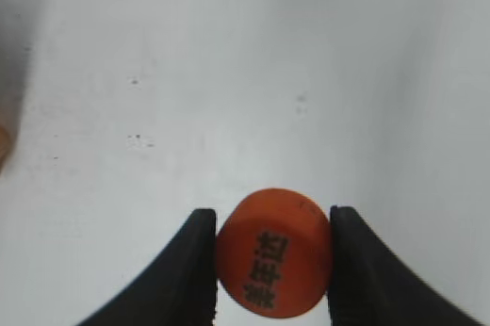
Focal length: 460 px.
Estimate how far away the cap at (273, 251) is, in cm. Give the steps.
Real size ≈ 3.1 cm
Edge pixels: (273, 188), (273, 317)
Apparent size = 317 − 188 = 129 px
Distance from the camera = focal length × real size ÷ apparent size = 460 × 3.1 ÷ 129 = 11.1 cm
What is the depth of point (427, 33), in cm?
29.8
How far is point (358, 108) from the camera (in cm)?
30.3
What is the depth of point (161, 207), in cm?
30.9
